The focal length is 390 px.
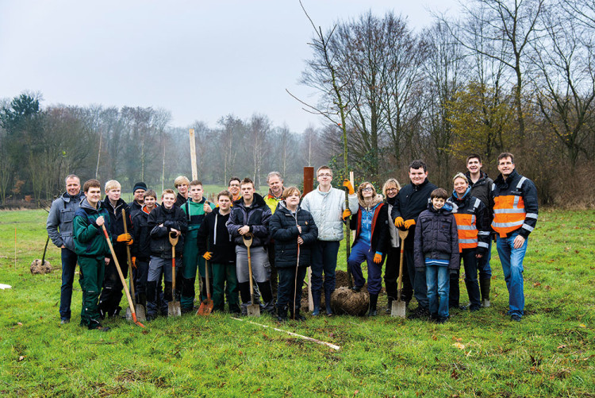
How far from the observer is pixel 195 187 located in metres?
6.45

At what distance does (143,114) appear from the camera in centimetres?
4741

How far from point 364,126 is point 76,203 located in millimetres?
16936

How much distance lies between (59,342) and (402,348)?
4.25 metres

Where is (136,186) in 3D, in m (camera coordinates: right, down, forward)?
(-2.71, -0.21, 6.58)

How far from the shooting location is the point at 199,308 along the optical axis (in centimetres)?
612

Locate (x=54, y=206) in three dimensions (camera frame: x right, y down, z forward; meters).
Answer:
(-3.53, 0.12, 5.66)

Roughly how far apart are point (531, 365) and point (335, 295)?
105 inches

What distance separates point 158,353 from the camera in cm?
454

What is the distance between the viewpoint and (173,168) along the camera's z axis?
50.6 m

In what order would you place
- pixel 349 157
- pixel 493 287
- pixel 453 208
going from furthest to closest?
pixel 349 157, pixel 493 287, pixel 453 208

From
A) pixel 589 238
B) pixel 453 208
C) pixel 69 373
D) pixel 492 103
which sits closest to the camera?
pixel 69 373

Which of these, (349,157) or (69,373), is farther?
(349,157)

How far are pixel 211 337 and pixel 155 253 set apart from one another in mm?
1716

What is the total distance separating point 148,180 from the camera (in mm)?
46375

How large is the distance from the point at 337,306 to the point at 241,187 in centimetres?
232

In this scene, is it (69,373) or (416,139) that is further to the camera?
(416,139)

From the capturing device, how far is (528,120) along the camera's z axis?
18703 millimetres

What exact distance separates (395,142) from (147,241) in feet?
58.4

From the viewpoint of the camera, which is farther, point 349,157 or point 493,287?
point 349,157

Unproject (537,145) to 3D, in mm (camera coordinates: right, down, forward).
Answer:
(11244, -2490, 18281)

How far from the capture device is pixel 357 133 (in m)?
21.6

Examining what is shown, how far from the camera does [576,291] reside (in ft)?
21.3
